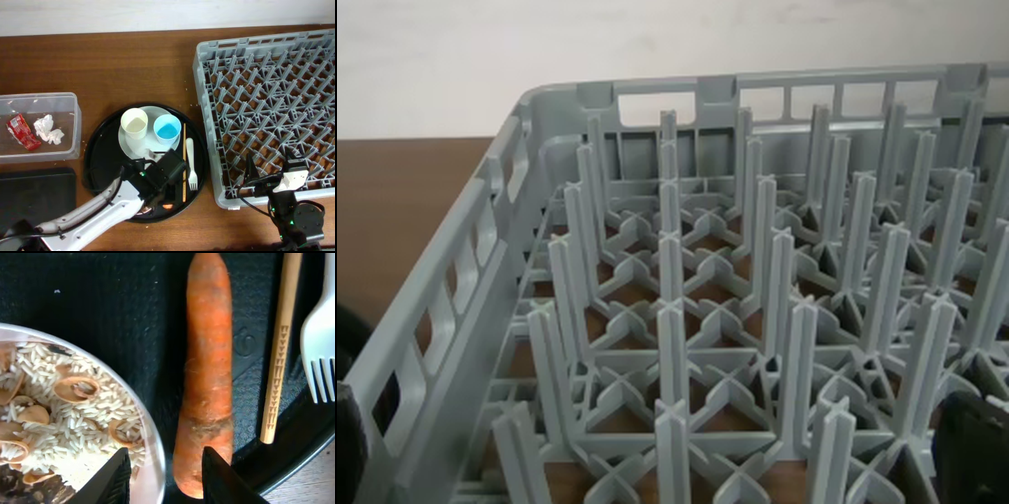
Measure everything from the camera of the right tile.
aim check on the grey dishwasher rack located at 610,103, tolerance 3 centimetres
No.
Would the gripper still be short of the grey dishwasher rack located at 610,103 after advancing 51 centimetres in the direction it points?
No.
